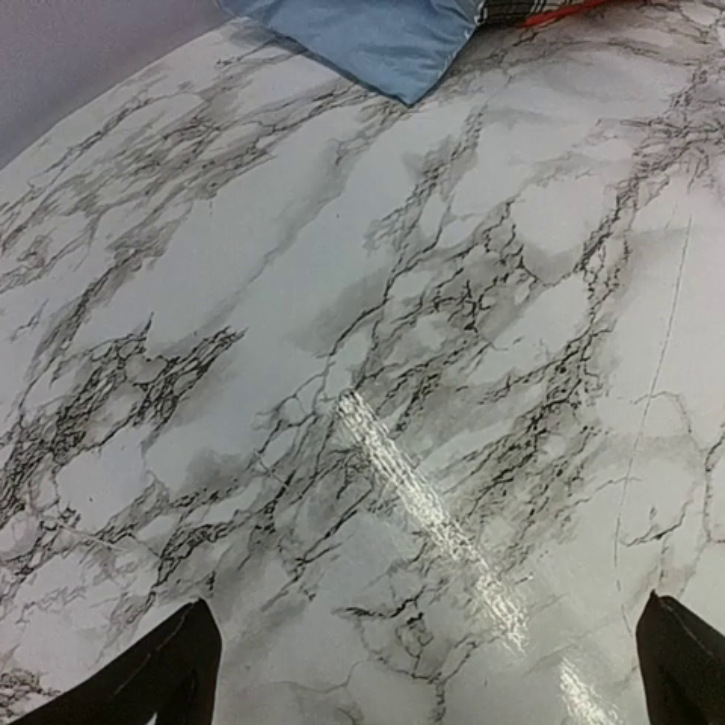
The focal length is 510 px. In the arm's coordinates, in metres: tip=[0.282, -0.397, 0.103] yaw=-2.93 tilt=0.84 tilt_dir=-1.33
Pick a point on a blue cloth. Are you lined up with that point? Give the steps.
Blue cloth: pixel (394, 46)
Going straight down, the gripper lands at: (438, 613)
Gap right in the image ≈ -0.019 m
Gap up in the image ≈ 0.321 m
Image right, in the arm's axes = (cos(yaw), sin(yaw)) = (cos(-2.93), sin(-2.93)) = (-0.978, -0.210)
Image up, in the arm's axes = (-sin(yaw), cos(yaw)) = (0.210, -0.978)
Move = gap right · image right + gap up · image up = -0.019 · (-0.978, -0.210) + 0.321 · (0.210, -0.978) = (0.086, -0.310) m
Goal = tip + move = (0.282, -0.397) + (0.086, -0.310) = (0.368, -0.707) m
Distance to move = √(0.086² + (-0.310)²) = 0.322 m
Lined up (within 0.02 m)? 0.322 ≥ 0.02, so no
